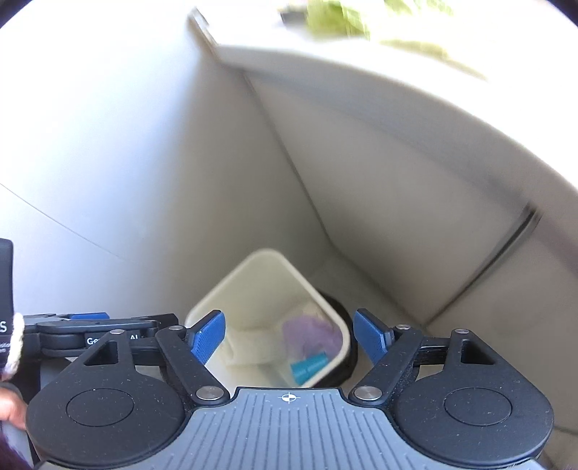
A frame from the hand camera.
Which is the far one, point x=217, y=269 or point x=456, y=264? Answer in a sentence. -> Measured from the camera, the farther of point x=217, y=269 and point x=456, y=264 is point x=217, y=269.
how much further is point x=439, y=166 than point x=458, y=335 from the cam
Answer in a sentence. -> The camera's distance to point x=439, y=166 is greater than its distance to point x=458, y=335 by 0.122 metres.
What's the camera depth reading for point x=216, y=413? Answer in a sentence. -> Point x=216, y=413 appears at a camera distance of 0.049 metres.
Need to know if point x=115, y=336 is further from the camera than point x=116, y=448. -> Yes
